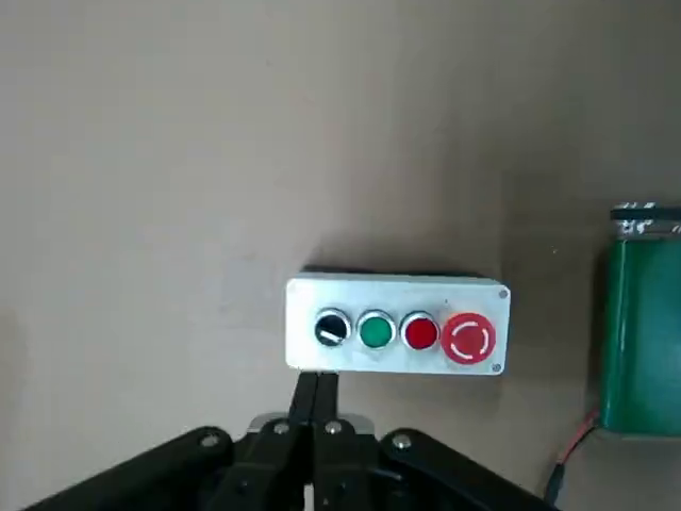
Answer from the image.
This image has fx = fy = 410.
**Judging from the image, how far is the spot at <479, 384> from the spot at <595, 200>?
(A) 12.6 cm (B) 19.6 cm**
B

**Judge whether the spot at <595, 200> lies more than 50 cm away from the camera.
(A) No (B) Yes**
A

**Quick one: the spot at <629, 201> or the spot at <27, 476>, which is farther out from the camera?
(A) the spot at <629, 201> (B) the spot at <27, 476>**
B

**How far away from the viewer does the spot at <479, 384> sit?
(A) 21.0 cm (B) 38.7 cm**
B

**i need the depth for the spot at <454, 386>
(A) 38.8 cm (B) 23.3 cm**
A

